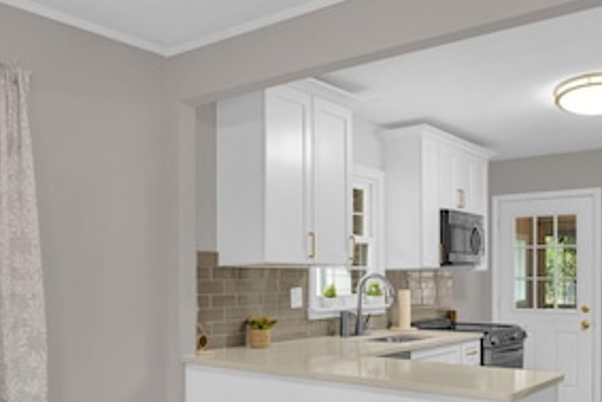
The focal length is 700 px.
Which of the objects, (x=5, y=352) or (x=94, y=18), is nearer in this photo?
(x=5, y=352)

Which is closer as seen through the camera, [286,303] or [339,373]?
[339,373]

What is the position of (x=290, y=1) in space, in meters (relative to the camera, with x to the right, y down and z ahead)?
(-0.07, -0.83, 3.10)

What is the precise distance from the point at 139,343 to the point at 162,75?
53.9 inches

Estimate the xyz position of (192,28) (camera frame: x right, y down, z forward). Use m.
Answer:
(-0.52, -0.80, 3.36)

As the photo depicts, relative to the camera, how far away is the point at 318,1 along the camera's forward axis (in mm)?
3095

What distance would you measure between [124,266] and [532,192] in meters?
4.96

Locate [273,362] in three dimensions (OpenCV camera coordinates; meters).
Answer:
(-0.13, 0.76, 3.28)

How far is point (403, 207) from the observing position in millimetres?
5593

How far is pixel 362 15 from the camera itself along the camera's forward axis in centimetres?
300

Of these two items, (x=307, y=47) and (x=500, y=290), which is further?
(x=500, y=290)

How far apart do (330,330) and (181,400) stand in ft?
5.51

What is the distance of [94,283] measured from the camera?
3096 millimetres

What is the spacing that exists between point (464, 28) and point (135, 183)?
157cm

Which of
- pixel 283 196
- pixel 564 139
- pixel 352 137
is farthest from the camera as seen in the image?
pixel 564 139

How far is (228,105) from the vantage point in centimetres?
400

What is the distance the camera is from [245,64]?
3.34 meters

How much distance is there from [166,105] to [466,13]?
1.51 metres

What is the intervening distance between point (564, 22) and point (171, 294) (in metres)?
2.21

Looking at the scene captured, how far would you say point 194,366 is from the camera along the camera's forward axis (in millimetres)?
3444

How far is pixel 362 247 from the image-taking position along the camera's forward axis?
5419mm

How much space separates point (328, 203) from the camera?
174 inches

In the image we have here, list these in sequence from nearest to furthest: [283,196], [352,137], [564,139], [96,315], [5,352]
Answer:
[5,352]
[96,315]
[283,196]
[352,137]
[564,139]
